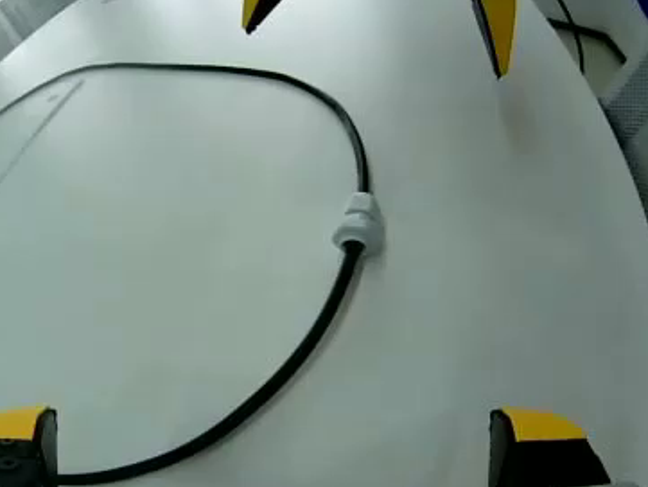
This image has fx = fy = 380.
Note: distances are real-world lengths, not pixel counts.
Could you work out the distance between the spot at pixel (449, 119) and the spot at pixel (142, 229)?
About 211 mm.
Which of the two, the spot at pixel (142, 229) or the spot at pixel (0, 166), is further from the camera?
The spot at pixel (0, 166).
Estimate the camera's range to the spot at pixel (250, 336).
About 163 mm.
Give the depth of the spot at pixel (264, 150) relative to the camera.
About 235 mm.
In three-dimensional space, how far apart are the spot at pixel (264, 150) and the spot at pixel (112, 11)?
About 585 mm.
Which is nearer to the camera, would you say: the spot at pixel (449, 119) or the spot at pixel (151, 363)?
The spot at pixel (151, 363).
